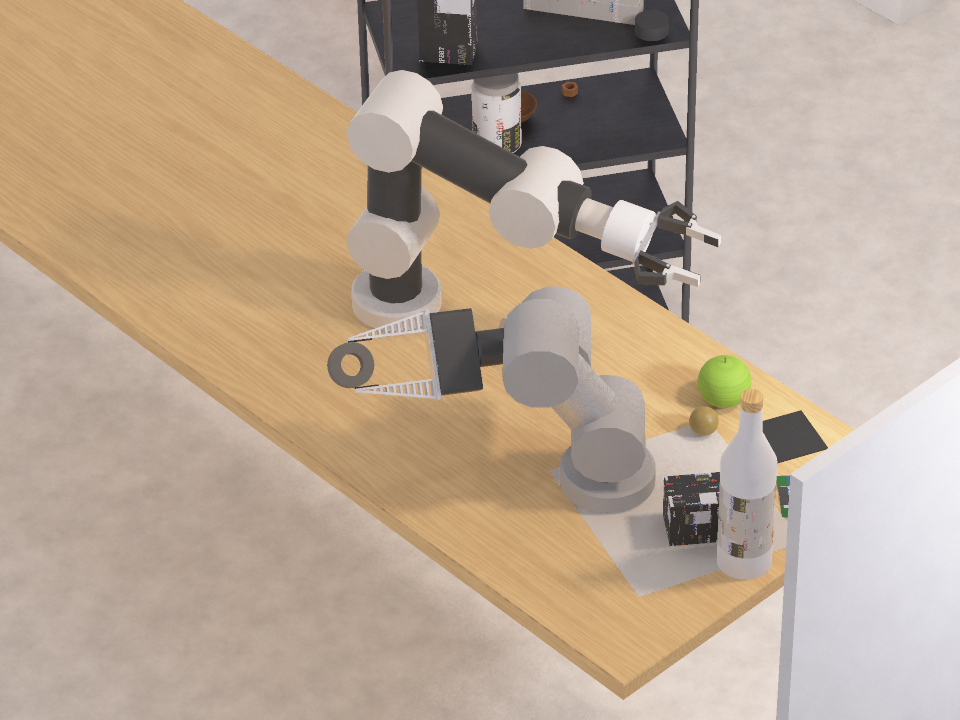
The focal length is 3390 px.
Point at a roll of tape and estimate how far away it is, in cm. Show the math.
Position in the image: (364, 365)
Edge pixels: (327, 365), (373, 365)
Apparent size = 373 - 327 = 46 px
Real size ≈ 6.4 cm
Depth = focal length * real size / apparent size = 3390 * 6.4 / 46 = 471.7 cm
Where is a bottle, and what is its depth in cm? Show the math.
Position in the image: (747, 496)
Edge pixels: (720, 483), (775, 485)
Apparent size = sqrt((775 - 720)^2 + (485 - 483)^2) = 55 px
Real size ≈ 7.4 cm
Depth = focal length * real size / apparent size = 3390 * 7.4 / 55 = 456.1 cm
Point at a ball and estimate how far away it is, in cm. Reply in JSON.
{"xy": [703, 421], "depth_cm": 485.2}
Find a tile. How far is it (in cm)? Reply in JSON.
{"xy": [792, 436], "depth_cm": 487.3}
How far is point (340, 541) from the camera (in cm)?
574.8
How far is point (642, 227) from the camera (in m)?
4.814
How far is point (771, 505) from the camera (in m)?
4.586
